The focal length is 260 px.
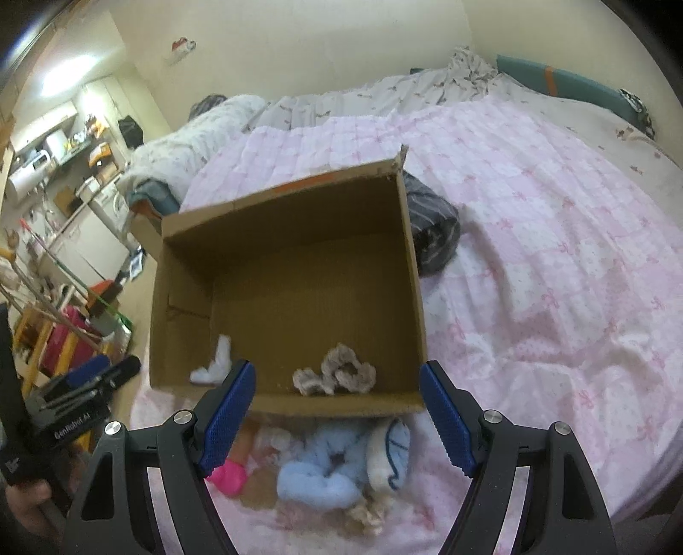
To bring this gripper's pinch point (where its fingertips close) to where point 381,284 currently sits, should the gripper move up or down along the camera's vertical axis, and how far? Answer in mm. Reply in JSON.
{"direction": "up", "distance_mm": 49}

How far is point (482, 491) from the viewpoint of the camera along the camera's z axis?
45 mm

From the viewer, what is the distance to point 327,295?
0.957ft

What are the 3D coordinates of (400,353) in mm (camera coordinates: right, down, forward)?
(60, 57, 252)

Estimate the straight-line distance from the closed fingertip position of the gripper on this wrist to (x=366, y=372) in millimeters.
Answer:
123

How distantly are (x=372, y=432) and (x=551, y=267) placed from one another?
0.870ft

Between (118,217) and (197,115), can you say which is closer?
(118,217)

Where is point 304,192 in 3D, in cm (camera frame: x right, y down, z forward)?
(-3.0, -8.9, 21.2)

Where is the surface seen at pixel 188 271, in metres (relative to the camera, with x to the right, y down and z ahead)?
(-0.197, -0.032, 0.303)

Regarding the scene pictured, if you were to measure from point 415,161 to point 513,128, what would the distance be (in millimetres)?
333

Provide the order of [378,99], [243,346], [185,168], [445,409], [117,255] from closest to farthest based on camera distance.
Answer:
1. [445,409]
2. [243,346]
3. [185,168]
4. [378,99]
5. [117,255]

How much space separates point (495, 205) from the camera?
31.6cm

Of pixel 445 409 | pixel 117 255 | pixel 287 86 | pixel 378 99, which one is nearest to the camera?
pixel 445 409

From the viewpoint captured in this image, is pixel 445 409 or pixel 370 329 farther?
pixel 370 329

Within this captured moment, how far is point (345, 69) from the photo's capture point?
1105 millimetres

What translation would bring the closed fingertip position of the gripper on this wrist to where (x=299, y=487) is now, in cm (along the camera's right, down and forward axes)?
(-3.0, 10.0, 2.0)

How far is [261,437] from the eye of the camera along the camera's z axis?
0.234 meters

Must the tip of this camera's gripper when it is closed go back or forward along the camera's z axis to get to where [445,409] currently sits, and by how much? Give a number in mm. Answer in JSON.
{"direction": "back", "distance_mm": 45}

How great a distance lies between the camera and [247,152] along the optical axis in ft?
2.215

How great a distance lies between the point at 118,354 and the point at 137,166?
1225mm

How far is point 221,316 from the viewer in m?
0.331

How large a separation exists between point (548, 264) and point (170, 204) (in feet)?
2.436

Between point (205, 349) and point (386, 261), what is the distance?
0.257m

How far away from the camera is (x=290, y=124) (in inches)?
31.96

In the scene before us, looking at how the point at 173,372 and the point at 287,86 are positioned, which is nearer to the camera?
the point at 173,372

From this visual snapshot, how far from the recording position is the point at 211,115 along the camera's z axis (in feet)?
2.736

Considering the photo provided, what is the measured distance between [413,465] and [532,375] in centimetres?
13.0
